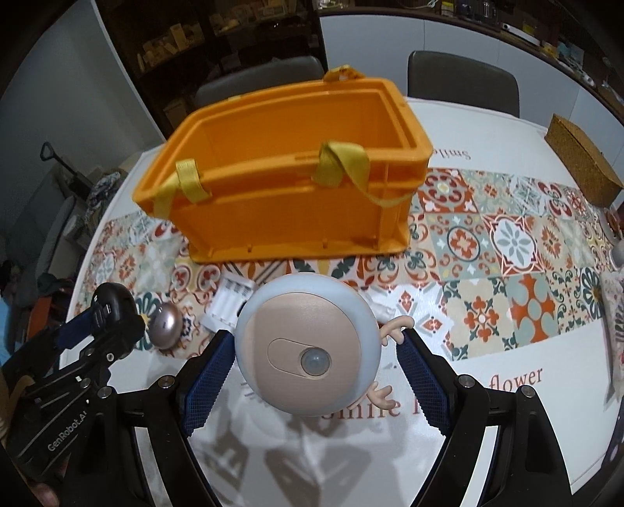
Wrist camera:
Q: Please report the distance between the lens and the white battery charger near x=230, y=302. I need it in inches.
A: The white battery charger near x=230, y=302 sits about 11.0 inches away.
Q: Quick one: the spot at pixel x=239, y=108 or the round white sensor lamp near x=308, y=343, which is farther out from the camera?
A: The spot at pixel x=239, y=108 is further.
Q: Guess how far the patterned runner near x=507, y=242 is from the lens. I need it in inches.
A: Estimated at 10.3 inches.
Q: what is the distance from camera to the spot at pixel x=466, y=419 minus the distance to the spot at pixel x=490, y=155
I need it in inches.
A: Around -11.5 inches, I think.
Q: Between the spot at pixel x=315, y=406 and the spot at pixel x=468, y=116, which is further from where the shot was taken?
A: The spot at pixel x=468, y=116 is deeper.
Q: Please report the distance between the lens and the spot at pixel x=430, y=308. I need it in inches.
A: 9.6 inches or so.
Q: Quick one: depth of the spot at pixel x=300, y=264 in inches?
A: Looks like 11.6 inches.
